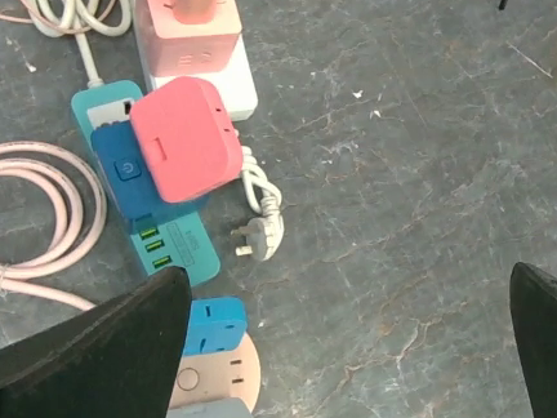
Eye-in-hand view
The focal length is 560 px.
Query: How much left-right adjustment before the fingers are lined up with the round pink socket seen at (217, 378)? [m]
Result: 0.092 left
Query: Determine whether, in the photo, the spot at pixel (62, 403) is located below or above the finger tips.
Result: below
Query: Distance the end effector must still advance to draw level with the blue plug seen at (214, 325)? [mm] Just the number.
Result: 80
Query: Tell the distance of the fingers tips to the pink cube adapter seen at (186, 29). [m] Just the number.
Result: 0.282
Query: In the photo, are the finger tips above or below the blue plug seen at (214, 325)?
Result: above
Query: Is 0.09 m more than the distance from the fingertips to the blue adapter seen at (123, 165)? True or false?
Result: false
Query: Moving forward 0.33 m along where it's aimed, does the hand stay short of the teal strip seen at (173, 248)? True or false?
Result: false
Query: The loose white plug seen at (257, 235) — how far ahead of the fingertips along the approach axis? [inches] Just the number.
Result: 6.9
